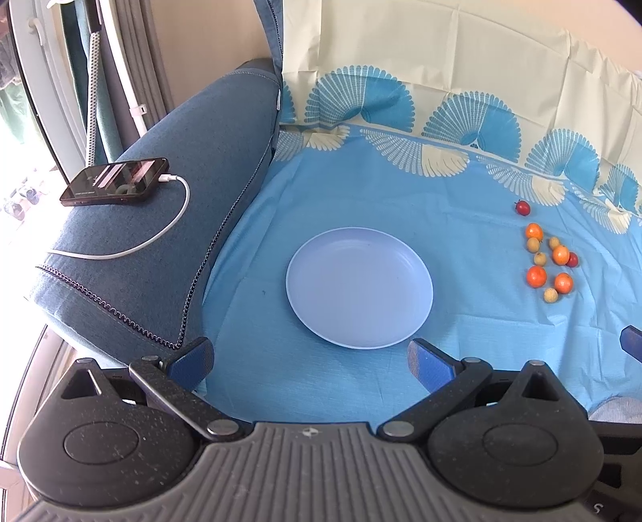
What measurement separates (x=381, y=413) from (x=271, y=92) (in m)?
0.645

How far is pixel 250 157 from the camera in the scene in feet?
1.672

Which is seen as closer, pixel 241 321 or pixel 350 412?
pixel 350 412

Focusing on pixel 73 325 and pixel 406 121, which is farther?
pixel 406 121

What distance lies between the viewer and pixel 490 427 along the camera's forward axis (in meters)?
0.054

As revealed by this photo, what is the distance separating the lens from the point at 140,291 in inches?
10.54

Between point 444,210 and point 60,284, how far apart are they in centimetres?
58.6

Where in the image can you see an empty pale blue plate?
(360, 287)

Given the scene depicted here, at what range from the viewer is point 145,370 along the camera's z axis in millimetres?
81

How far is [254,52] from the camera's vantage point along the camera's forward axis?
717 mm

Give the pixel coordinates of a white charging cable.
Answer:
[154, 239]

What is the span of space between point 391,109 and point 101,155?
0.791 metres

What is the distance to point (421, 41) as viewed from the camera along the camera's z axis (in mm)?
481

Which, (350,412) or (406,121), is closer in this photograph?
(350,412)

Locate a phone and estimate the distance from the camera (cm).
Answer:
(114,182), 29.8 cm

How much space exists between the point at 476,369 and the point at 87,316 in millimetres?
298

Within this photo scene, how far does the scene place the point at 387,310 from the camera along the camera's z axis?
37.9 centimetres

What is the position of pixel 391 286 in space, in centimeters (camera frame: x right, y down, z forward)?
(10.9, 2.5, 40.1)

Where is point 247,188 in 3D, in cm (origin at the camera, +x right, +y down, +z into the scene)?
(-11.5, -14.2, 50.6)

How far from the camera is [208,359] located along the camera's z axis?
5.01 inches
